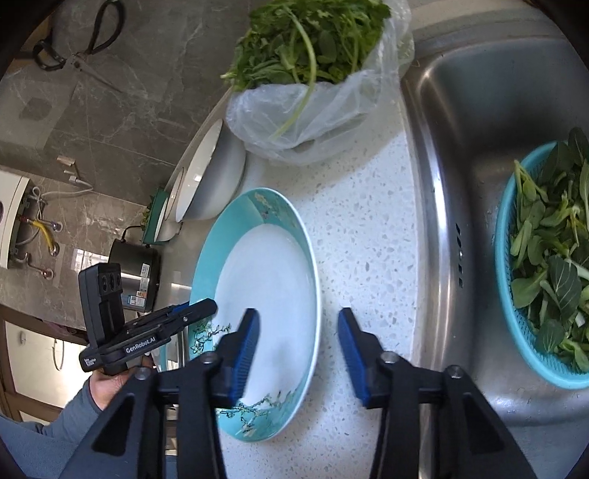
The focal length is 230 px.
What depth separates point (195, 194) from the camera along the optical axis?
0.26 meters

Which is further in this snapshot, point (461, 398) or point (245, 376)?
point (245, 376)

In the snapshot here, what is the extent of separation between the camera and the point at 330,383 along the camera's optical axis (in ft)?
0.40

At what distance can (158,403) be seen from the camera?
0.06 meters

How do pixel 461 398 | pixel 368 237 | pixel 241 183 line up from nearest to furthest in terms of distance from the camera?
pixel 461 398
pixel 368 237
pixel 241 183

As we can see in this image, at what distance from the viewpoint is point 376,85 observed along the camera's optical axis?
113 millimetres

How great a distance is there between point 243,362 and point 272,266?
0.376ft

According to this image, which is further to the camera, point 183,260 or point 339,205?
point 183,260

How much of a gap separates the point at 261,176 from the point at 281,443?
0.898 ft

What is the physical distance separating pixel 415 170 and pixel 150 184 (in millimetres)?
881

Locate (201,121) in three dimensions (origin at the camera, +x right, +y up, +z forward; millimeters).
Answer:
(-205, 267, 438)

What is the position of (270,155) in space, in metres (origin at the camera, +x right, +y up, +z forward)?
(-0.021, 0.073, 0.191)

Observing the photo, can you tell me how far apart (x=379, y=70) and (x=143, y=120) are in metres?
0.53

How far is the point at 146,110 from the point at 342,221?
508mm

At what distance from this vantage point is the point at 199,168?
37.4 centimetres

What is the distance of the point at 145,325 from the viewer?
0.19 m

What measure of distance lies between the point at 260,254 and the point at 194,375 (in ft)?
0.49

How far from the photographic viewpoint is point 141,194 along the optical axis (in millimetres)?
811

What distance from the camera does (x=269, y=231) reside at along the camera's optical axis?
0.681ft

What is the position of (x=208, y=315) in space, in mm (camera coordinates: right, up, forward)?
(-95, -82, 231)

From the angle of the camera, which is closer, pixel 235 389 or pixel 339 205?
pixel 235 389

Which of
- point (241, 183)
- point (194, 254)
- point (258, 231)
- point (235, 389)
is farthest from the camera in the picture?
point (194, 254)

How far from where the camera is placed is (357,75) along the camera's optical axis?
11.4 cm
